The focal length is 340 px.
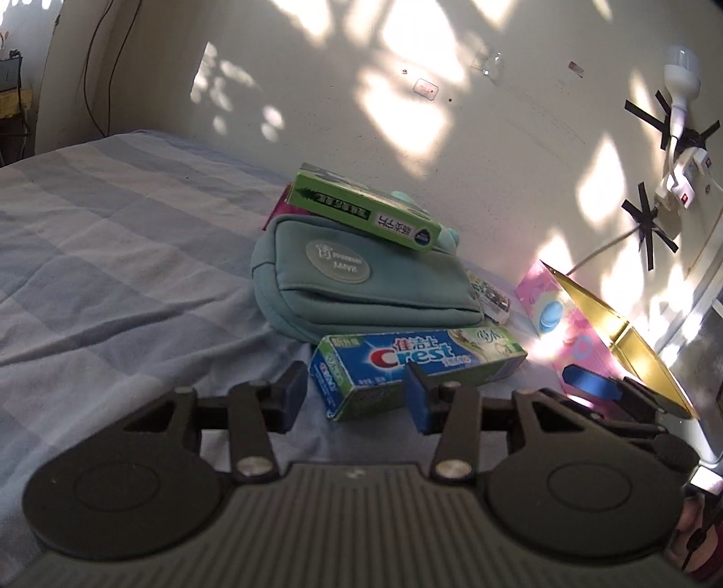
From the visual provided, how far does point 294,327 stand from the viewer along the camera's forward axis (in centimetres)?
22.3

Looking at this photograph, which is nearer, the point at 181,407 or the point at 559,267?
the point at 181,407

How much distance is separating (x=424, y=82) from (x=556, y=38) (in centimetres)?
24.9

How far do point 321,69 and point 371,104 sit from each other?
0.308ft

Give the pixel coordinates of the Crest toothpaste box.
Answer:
(415, 366)

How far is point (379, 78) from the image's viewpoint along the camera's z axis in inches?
16.81

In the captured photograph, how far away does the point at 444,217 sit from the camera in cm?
53.4

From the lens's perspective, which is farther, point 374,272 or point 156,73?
point 156,73

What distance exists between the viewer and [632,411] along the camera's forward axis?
0.200 meters

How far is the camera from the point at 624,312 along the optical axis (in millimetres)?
595

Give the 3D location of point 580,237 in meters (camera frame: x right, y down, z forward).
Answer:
(0.425, -0.099, 0.522)

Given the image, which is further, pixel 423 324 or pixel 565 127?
pixel 565 127

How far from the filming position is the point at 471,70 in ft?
1.327

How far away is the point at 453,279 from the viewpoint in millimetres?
318

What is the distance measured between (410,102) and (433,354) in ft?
1.282

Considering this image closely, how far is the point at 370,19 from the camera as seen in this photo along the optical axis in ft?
1.235

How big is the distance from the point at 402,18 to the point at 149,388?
53.1 centimetres

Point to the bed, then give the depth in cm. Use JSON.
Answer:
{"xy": [112, 253], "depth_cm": 21.0}

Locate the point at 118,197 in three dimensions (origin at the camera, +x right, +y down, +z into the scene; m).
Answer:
(-0.236, -0.093, 0.269)
